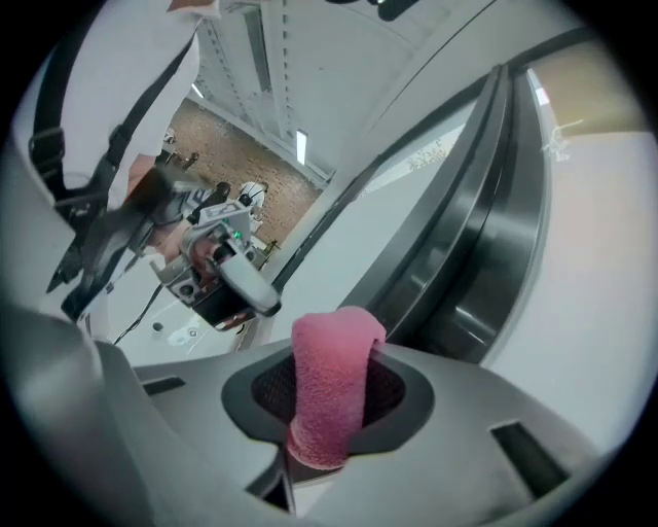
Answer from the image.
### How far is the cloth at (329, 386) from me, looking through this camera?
7.3 centimeters.

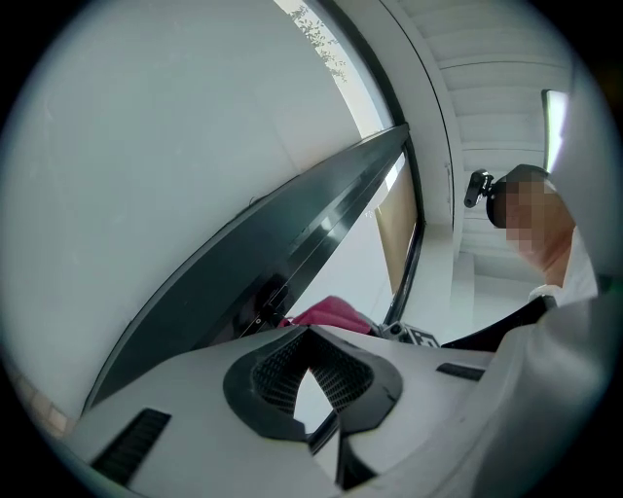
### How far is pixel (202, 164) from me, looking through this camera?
16.6 centimeters.

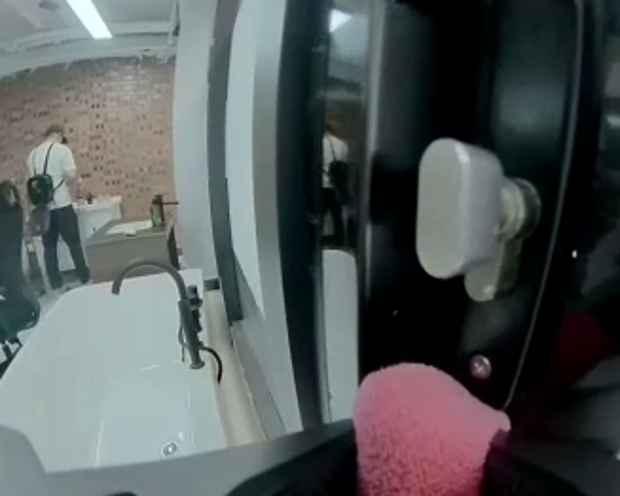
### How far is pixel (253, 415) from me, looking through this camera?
118.6 centimeters.

